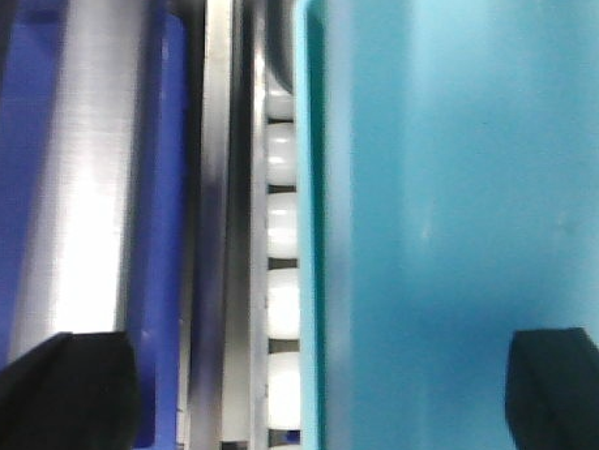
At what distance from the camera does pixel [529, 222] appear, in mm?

211

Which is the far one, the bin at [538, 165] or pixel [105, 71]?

pixel [105, 71]

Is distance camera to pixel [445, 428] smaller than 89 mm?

No.

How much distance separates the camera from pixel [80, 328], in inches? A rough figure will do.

9

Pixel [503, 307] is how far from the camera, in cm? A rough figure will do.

21

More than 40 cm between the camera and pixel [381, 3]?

No.

